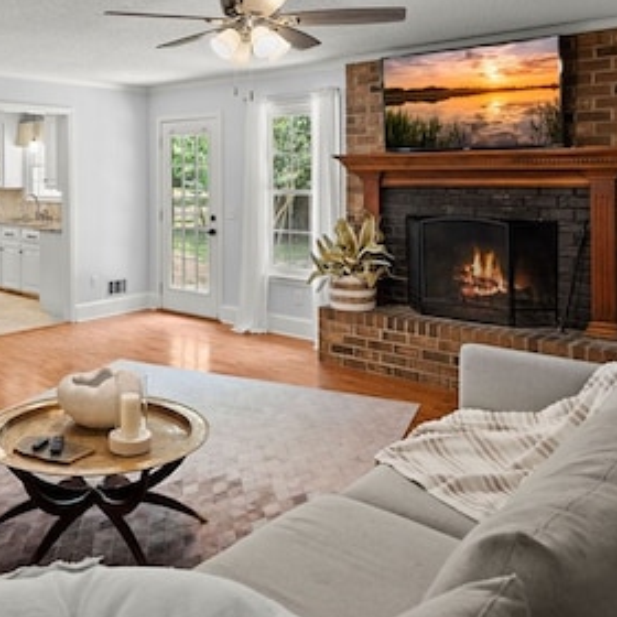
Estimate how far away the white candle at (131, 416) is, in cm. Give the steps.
Opposite edges: (126, 392), (135, 440)
Real size ≈ 17.5 cm
Apparent size = √((135 - 126)² + (440 - 392)²) = 49 px
Focal length ≈ 700 px
Distance from the camera = focal length · real size / apparent size = 700 · 17.5 / 49 = 250.0 cm
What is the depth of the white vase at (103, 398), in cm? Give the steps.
Opposite edges: (56, 393), (144, 393)
Real size ≈ 33.2 cm
Apparent size = 144 - 56 = 88 px
Distance from the camera = focal length · real size / apparent size = 700 · 33.2 / 88 = 264.1 cm
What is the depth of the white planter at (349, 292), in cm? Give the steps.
Opposite edges: (327, 294), (376, 294)
Real size ≈ 37.2 cm
Apparent size = 376 - 327 = 49 px
Distance from the camera = focal length · real size / apparent size = 700 · 37.2 / 49 = 531.4 cm
